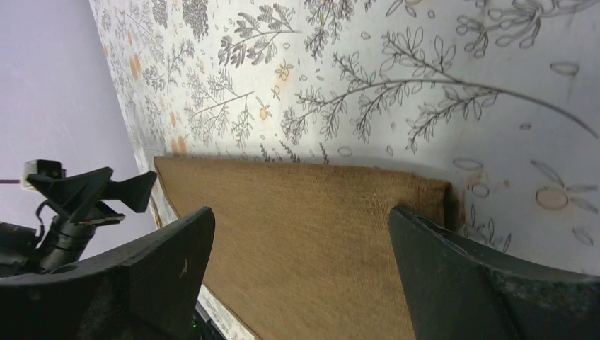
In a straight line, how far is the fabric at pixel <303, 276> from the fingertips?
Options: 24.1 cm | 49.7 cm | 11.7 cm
11.7 cm
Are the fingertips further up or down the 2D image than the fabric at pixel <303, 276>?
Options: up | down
up
